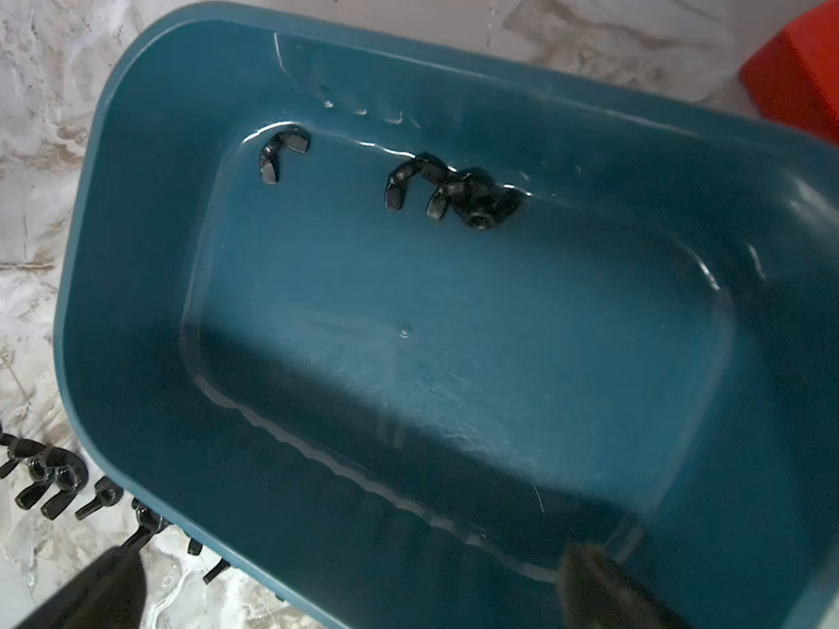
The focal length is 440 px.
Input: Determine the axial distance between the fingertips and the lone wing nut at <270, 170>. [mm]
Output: Around 148 mm.
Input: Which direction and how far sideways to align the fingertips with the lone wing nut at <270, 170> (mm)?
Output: 40 mm left.
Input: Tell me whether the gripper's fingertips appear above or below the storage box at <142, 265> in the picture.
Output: Below.
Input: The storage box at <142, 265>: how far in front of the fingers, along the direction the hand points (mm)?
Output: Around 126 mm.
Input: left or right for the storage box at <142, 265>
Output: Left.
